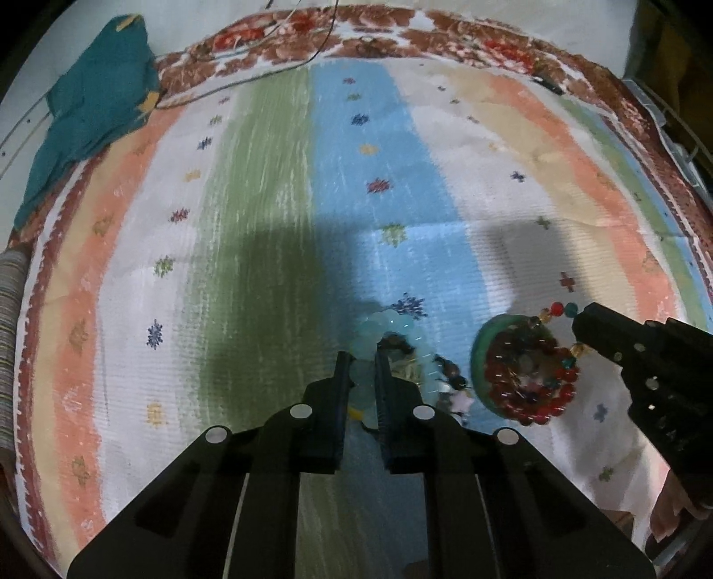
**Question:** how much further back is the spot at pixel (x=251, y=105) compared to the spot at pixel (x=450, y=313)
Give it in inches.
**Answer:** 4.4 inches

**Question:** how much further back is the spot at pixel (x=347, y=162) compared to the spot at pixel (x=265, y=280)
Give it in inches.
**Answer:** 2.0 inches

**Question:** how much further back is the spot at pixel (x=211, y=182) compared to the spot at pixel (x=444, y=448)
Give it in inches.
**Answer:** 6.4 inches

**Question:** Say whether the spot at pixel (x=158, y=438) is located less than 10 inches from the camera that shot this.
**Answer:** Yep

